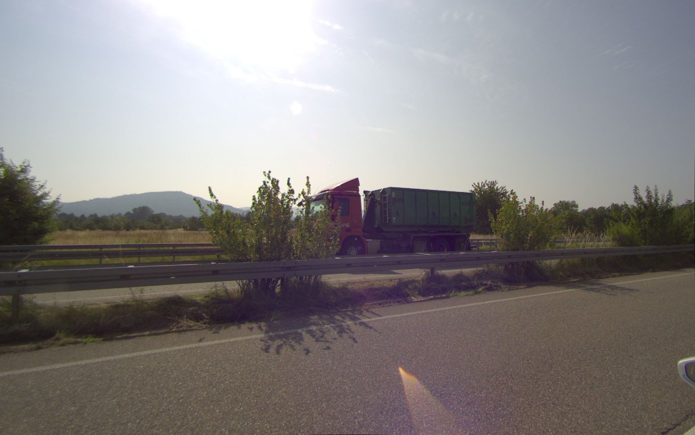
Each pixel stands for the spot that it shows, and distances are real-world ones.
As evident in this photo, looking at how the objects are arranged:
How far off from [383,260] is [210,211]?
147 inches

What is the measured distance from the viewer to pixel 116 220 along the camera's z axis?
43.3 m

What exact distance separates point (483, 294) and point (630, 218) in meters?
13.4

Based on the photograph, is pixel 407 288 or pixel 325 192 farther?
pixel 407 288

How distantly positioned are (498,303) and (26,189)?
61.3 feet

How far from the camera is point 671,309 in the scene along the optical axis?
6.29 meters

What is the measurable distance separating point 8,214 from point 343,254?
14.4 metres

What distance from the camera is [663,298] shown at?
723cm

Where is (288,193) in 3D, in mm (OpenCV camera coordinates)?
(-1227, -509, 7079)

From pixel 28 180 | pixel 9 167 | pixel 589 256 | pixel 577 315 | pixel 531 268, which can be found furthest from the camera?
pixel 28 180

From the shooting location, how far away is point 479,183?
6416cm

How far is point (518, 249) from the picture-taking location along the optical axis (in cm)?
1033

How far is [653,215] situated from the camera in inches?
597

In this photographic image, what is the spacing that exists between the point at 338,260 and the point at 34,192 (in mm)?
15899

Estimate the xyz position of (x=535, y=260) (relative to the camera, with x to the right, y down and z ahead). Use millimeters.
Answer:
(5721, 1205, 11025)

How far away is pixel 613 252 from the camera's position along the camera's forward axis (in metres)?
13.9

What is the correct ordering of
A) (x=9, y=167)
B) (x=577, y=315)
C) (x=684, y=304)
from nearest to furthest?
1. (x=577, y=315)
2. (x=684, y=304)
3. (x=9, y=167)

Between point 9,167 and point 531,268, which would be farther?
point 9,167

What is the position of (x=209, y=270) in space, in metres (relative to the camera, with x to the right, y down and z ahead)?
(-2.43, 0.85, 6.17)

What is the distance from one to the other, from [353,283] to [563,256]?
8100 millimetres

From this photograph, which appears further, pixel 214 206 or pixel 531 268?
pixel 531 268

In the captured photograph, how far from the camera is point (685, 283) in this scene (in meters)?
9.06

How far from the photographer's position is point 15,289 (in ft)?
15.8
